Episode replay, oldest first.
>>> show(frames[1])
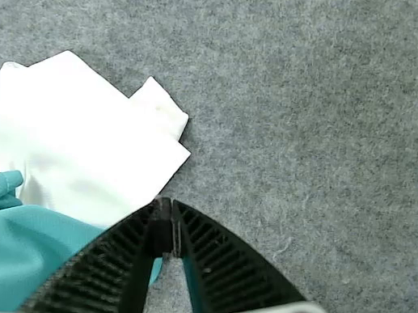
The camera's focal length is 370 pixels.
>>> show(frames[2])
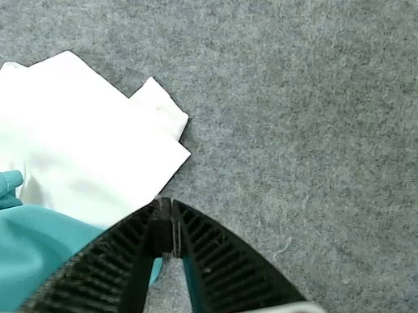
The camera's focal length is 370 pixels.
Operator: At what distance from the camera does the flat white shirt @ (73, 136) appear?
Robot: roughly 228 mm
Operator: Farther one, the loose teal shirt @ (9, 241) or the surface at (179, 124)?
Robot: the surface at (179, 124)
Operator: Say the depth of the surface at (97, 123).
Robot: roughly 229 mm
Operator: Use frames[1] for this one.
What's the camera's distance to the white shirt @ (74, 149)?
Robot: roughly 228 mm
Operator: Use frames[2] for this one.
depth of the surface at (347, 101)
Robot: roughly 250 mm
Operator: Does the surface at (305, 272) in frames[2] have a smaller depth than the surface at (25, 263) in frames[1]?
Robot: no
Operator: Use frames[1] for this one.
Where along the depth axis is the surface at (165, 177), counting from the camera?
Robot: roughly 235 mm
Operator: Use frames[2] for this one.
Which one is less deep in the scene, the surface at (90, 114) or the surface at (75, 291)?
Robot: the surface at (75, 291)
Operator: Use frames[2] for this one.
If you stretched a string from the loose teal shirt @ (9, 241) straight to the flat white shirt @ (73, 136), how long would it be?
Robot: roughly 78 mm
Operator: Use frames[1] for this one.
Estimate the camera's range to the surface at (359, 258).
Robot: roughly 255 mm
